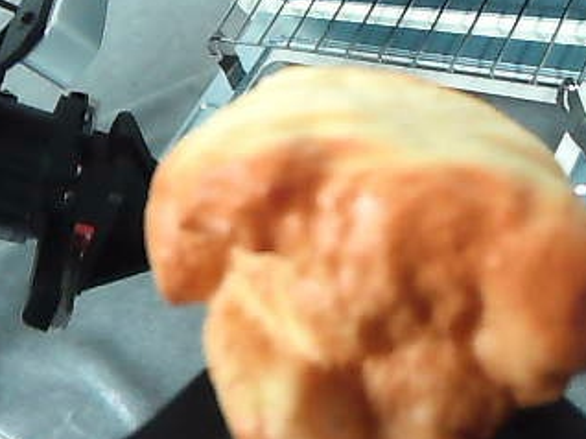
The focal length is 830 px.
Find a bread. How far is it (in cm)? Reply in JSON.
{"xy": [398, 262], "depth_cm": 7.4}
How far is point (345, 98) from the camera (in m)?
0.092
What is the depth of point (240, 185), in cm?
7.7
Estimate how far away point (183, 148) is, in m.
0.086
